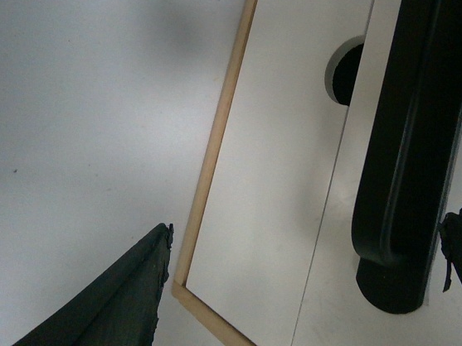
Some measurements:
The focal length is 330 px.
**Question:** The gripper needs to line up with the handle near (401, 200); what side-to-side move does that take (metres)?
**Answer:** 0.041 right

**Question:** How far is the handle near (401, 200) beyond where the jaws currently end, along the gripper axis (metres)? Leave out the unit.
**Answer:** 0.018

